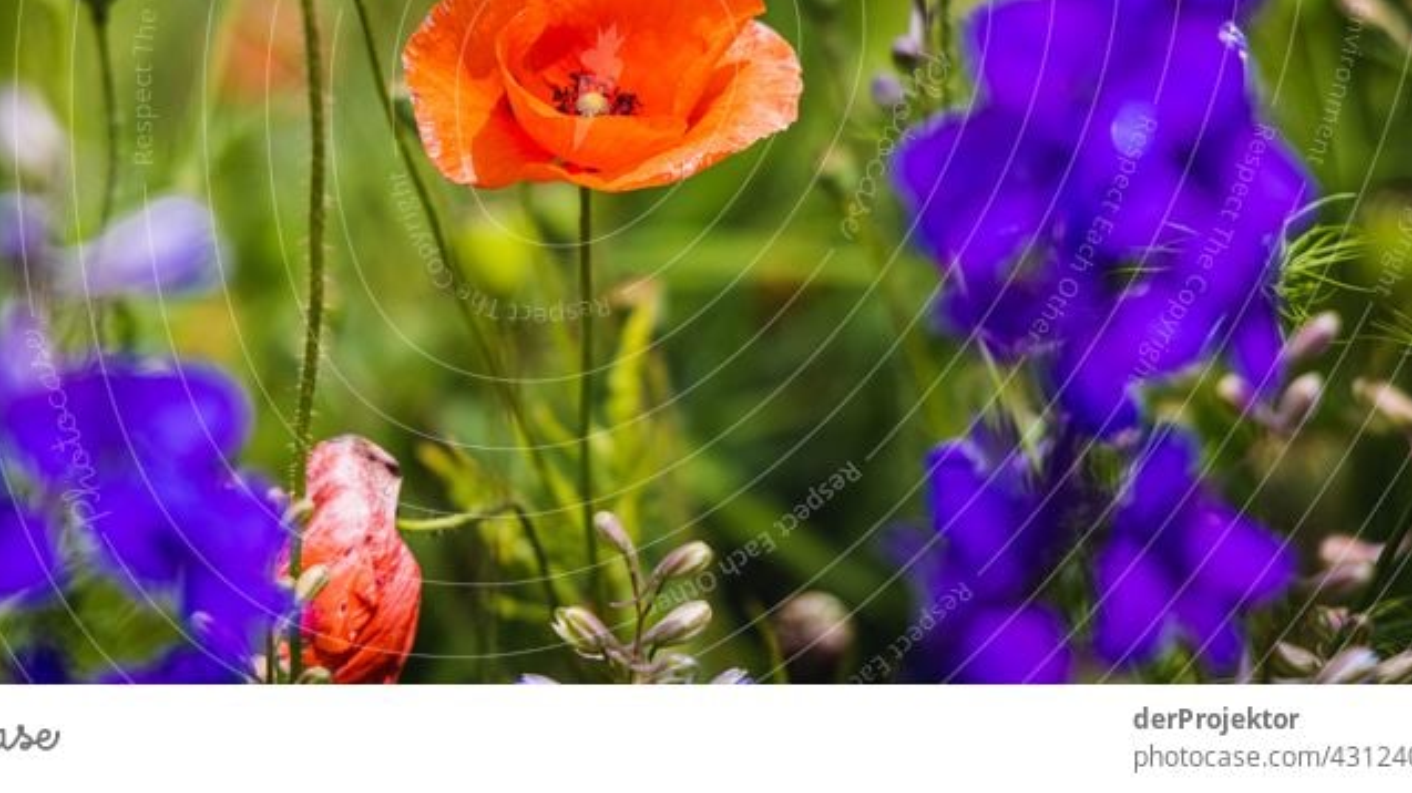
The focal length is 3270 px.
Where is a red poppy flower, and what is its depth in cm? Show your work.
Pixel: (597, 65)
Edges: (406, 83), (792, 52)
Size in the image = √((792 − 406)² + (83 − 52)²) = 387 px
True size ≈ 6.0 cm
Distance = focal length × true size ÷ size in the image = 3270 × 6.0 ÷ 387 = 50.7 cm
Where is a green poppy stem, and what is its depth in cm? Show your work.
Pixel: (588, 384)
Edges: (584, 189), (592, 592)
Size in the image = √((592 − 584)² + (592 − 189)²) = 403 px
True size ≈ 6.6 cm
Distance = focal length × true size ÷ size in the image = 3270 × 6.6 ÷ 403 = 53.6 cm
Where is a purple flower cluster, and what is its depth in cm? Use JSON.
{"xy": [1104, 249], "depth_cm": 52.1}
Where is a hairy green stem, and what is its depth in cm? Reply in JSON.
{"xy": [371, 47], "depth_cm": 50.8}
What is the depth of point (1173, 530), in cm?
52.7
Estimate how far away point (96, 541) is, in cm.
53.0
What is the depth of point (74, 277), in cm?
57.2
